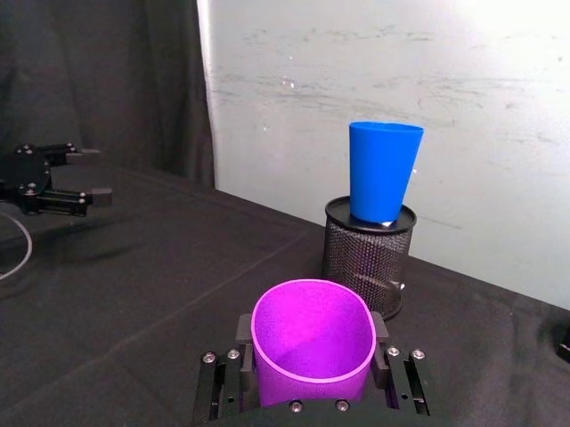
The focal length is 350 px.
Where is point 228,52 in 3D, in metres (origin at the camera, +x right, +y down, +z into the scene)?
(-0.151, -0.439, 0.942)

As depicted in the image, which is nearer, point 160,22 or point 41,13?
point 41,13

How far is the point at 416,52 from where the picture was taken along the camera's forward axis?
0.638 m

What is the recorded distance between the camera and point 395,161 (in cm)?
28.7

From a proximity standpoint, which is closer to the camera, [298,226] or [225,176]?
[298,226]

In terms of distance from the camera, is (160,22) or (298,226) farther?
(160,22)

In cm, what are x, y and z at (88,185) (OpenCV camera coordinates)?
(-37.8, -5.5, 67.2)

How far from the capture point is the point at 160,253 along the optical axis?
44.0 centimetres

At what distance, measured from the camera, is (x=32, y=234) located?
47.4 centimetres

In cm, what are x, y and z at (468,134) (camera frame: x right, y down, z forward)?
(32.7, -14.2, 62.1)

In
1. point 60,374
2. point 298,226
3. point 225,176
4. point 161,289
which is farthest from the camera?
point 225,176

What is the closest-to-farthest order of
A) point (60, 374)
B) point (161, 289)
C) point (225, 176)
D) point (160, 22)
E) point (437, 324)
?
point (60, 374) → point (437, 324) → point (161, 289) → point (160, 22) → point (225, 176)

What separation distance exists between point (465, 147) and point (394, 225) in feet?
1.349

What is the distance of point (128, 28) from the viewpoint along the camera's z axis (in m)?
0.805

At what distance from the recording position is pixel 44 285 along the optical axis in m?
0.367

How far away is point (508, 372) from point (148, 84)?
911mm

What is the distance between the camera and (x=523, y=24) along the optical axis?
1.735 ft

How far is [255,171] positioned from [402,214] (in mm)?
711

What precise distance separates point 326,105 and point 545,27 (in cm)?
40.4

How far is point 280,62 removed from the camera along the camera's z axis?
33.12 inches

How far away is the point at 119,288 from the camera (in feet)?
1.201

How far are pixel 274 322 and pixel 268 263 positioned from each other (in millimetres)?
264

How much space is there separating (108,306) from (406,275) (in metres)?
0.327
